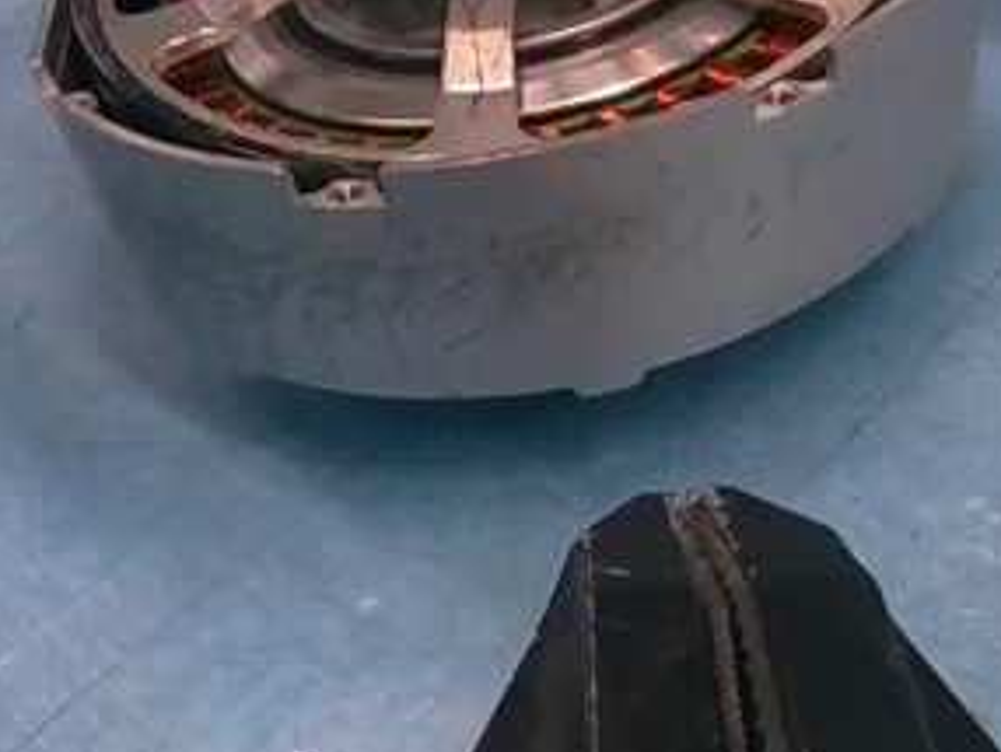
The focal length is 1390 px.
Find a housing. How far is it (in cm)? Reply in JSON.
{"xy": [509, 260], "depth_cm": 12.1}
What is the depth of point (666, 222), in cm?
12.2
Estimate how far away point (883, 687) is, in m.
0.074
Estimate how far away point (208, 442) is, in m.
0.147
